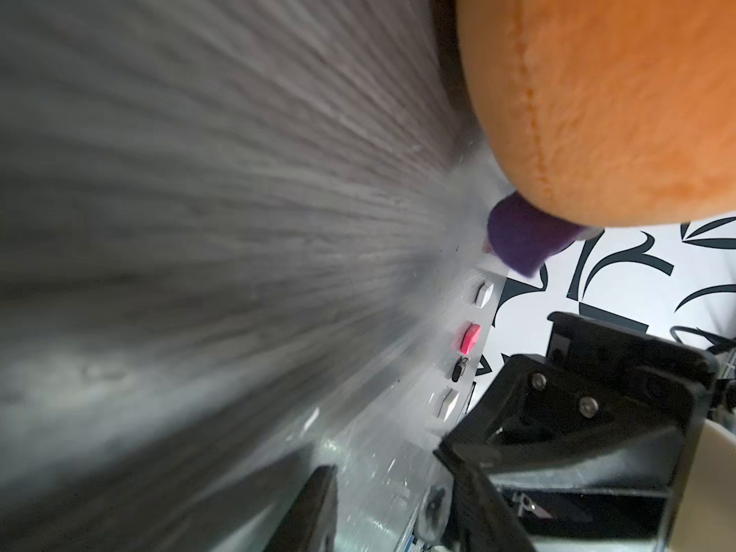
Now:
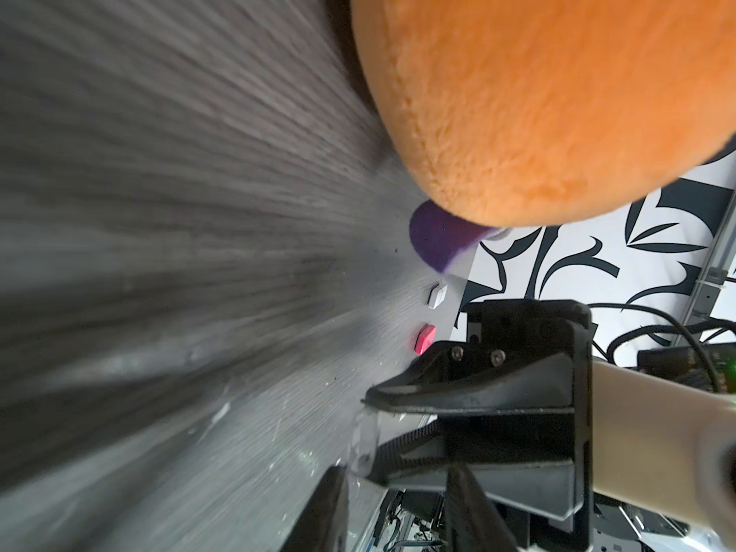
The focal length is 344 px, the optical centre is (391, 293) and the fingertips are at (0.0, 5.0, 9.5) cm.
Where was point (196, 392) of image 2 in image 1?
[295, 398]
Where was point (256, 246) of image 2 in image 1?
[353, 250]
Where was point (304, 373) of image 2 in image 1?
[376, 377]
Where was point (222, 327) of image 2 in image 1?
[320, 333]
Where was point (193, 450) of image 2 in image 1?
[291, 456]
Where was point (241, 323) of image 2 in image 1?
[334, 328]
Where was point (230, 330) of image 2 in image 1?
[326, 336]
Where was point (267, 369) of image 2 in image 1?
[350, 374]
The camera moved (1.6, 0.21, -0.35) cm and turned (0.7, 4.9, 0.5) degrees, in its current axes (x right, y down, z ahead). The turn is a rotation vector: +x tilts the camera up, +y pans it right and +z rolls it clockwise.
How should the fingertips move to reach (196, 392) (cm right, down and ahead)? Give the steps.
Match in image 1: (295, 398)
Lens distortion: small
With the camera's turn undone = (295, 398) rotated by (-0.7, -4.9, -0.5) degrees = (263, 407)
Shift in x = 263 - 196 = 67 px
Pixels from centre = 263 - 391 = -128 px
Depth = (focal length * move right - pixels from centre * move ahead) / shift = (344 * 1.6 - (-128) * (-0.35)) / 67 = (550.4 - 44.8) / 67 = 505.6 / 67 = 7.5 cm
Right of the camera ~ -4.3 cm
Down from the camera ~ 2.0 cm
Offset = (right, down, depth) - fingertips = (-4.3, 2.0, 7.5) - (0.0, 5.0, 9.5) = (-4.3, -3.0, -2.0) cm
Between the fingers? no
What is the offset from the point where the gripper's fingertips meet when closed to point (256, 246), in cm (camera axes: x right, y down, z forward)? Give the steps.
Match in image 1: (353, 250)
Lens distortion: small
With the camera's turn undone = (353, 250) rotated by (-0.7, -4.9, -0.5) degrees = (323, 254)
Shift in x = 323 - 256 = 67 px
Pixels from centre = 323 - 391 = -68 px
Depth = (focal length * move right - pixels from centre * move ahead) / shift = (344 * 1.6 - (-68) * (-0.35)) / 67 = (550.4 - 23.8) / 67 = 526.6 / 67 = 7.9 cm
Right of the camera = (x - centre x) * depth / focal length = (256 - 391) * 7.9 / 344 = -3.1 cm
Down from the camera = (y - centre y) * depth / focal length = (246 - 293) * 7.9 / 344 = -1.1 cm
Offset = (right, down, depth) - fingertips = (-3.1, -1.1, 7.9) - (0.0, 5.0, 9.5) = (-3.1, -6.1, -1.6) cm
Between the fingers? no
